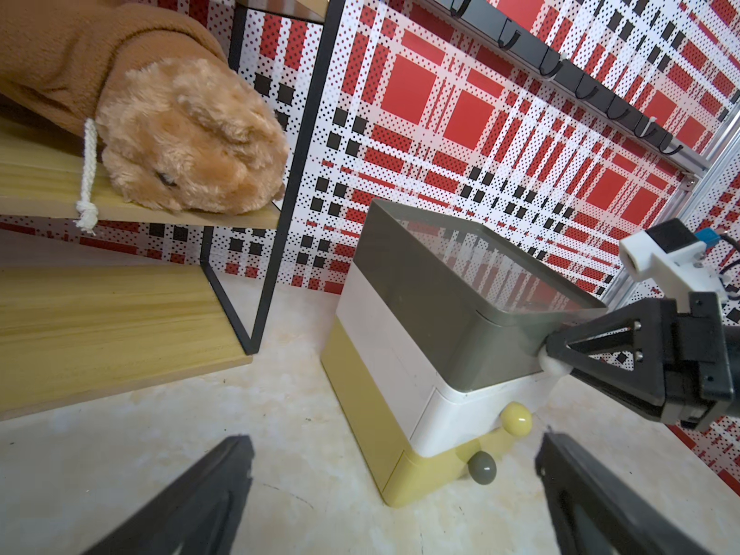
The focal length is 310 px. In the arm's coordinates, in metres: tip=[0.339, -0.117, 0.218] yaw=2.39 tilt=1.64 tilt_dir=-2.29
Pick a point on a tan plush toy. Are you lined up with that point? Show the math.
Tan plush toy: pixel (126, 66)
Where the gripper would land if lowered vertically: below the image
Error right in the image ≈ -0.199 m
Error up in the image ≈ 0.156 m
Image right, in the arm's axes = (cos(yaw), sin(yaw)) = (cos(2.39), sin(2.39)) = (-0.731, 0.683)
Image up, in the arm's axes = (-sin(yaw), cos(yaw)) = (-0.683, -0.731)
Move = error right * image right + error up * image up = -0.199 * (-0.731, 0.683) + 0.156 * (-0.683, -0.731) = (0.039, -0.250) m
Target = tip + move = (0.339, -0.117) + (0.039, -0.250) = (0.378, -0.367) m
Length of the move = sqrt(0.039^2 + (-0.250)^2) = 0.253 m
Lined up (within 0.02 m)? 0.253 >= 0.02, so no
